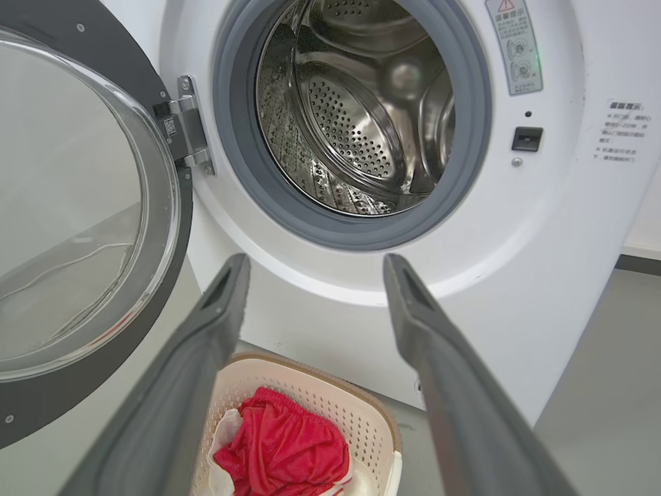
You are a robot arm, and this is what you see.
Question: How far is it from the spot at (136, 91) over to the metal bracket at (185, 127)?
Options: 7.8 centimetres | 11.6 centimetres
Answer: 7.8 centimetres

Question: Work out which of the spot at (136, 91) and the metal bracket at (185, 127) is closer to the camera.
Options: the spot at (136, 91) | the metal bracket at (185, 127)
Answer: the spot at (136, 91)

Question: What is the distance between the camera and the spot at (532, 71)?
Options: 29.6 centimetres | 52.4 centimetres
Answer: 29.6 centimetres

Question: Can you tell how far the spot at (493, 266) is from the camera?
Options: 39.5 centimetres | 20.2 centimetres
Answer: 39.5 centimetres

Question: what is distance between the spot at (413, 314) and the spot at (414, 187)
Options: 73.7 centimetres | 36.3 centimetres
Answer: 73.7 centimetres

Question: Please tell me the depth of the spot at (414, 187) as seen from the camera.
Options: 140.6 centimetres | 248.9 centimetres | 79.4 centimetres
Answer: 79.4 centimetres

